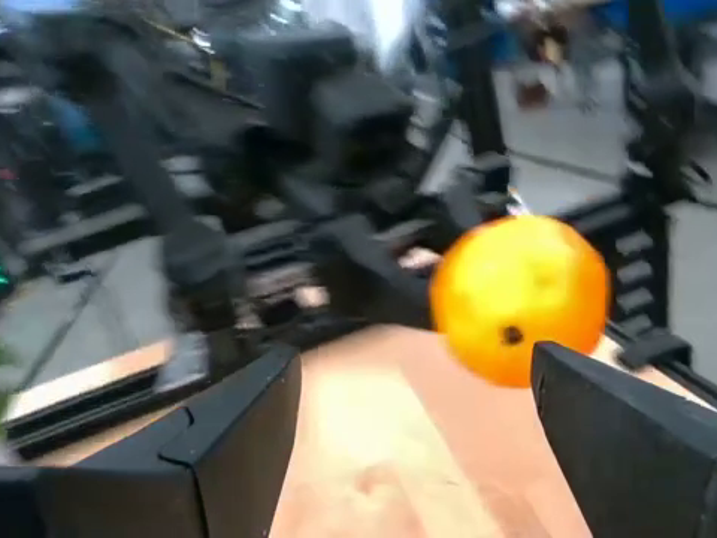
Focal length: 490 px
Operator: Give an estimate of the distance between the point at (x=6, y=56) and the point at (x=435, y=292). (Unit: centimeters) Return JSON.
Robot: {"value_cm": 101.9}
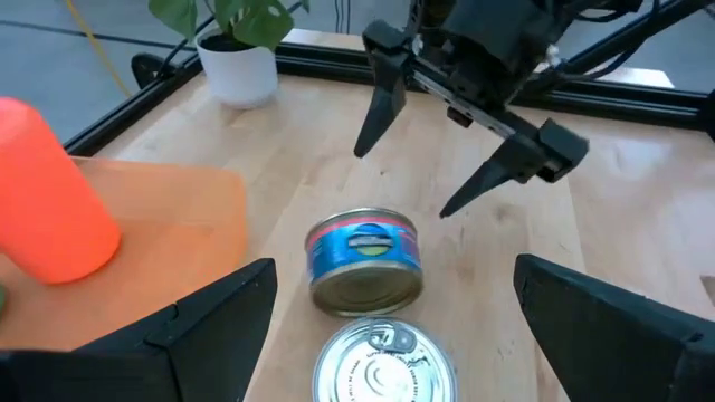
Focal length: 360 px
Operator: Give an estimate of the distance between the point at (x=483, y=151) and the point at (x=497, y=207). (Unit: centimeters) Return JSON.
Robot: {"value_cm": 9.3}
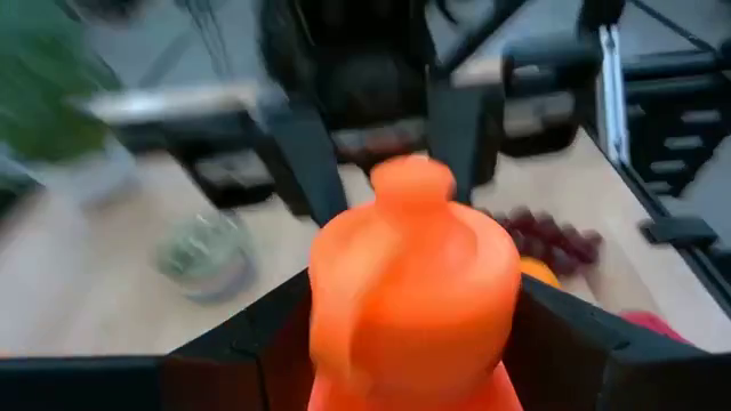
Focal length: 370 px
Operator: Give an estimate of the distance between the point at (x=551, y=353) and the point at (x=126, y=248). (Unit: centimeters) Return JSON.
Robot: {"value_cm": 44.2}
